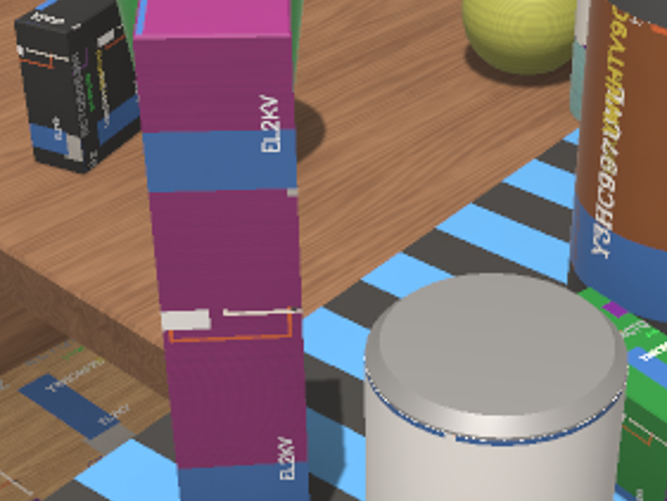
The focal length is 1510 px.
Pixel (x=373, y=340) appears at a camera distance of 42.4 cm.
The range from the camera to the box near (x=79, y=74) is 69.0 cm.
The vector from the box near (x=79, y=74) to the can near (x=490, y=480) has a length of 35.6 cm.
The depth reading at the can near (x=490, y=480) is 40.0 cm.
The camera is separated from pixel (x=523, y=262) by 64.7 cm.
